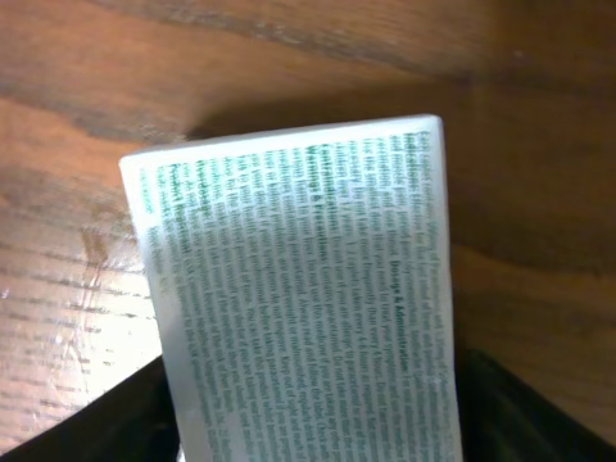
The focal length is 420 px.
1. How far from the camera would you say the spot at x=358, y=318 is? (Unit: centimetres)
I'd say 7.2 centimetres.
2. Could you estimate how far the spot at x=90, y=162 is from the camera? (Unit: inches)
Around 3.6 inches.
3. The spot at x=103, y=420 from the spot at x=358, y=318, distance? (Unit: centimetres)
I get 4.2 centimetres.
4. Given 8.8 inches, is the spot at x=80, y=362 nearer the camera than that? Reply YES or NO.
YES.
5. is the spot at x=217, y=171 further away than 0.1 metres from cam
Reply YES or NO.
NO.
